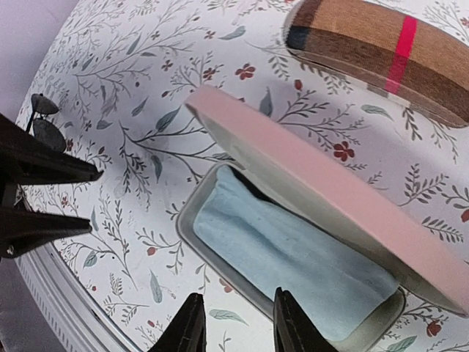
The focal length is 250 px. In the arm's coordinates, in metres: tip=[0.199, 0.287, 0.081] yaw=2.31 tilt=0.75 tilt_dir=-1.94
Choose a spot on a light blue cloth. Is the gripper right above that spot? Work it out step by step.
Light blue cloth: at (272, 247)
Where the gripper would land: (278, 273)
Error right in the image ≈ -0.004 m
Error up in the image ≈ 0.018 m
Image right, in the arm's axes = (cos(yaw), sin(yaw)) = (cos(2.31), sin(2.31)) = (-0.674, 0.739)
Image up, in the arm's axes = (-sin(yaw), cos(yaw)) = (-0.739, -0.674)
Move = error right · image right + error up · image up = -0.004 · (-0.674, 0.739) + 0.018 · (-0.739, -0.674) = (-0.011, -0.015) m
Goal = tip + move = (0.199, 0.287) + (-0.011, -0.015) = (0.188, 0.272) m
Distance to move = √((-0.011)² + (-0.015)²) = 0.019 m
Lined up (within 0.02 m)? 0.019 < 0.02, so yes
